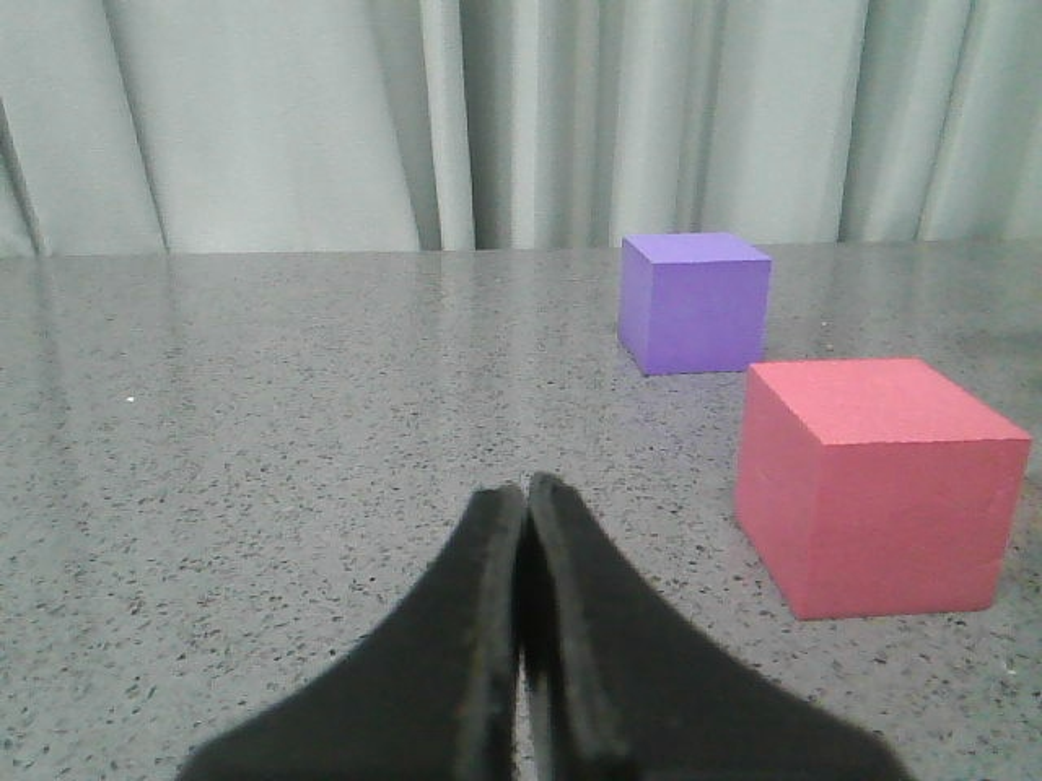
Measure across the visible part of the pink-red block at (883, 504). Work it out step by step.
Physical span ~ 8.2 cm
Edge pixels: (883, 360), (883, 614)
Span in pixels = 614 - 360 = 254 px
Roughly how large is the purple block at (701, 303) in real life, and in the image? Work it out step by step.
Physical span ~ 7.8 cm
Edge pixels: (621, 303), (766, 303)
Span in pixels = 766 - 621 = 145 px
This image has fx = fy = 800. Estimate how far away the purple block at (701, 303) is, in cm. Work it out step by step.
Depth = focal length * physical span / span in pixels = 800 * 7.8 / 145 = 43.0 cm
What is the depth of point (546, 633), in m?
0.091
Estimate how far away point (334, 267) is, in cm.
59.9
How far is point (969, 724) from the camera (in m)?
0.201
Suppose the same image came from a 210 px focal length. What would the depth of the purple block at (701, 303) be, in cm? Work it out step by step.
Depth = focal length * physical span / span in pixels = 210 * 7.8 / 145 = 11.3 cm
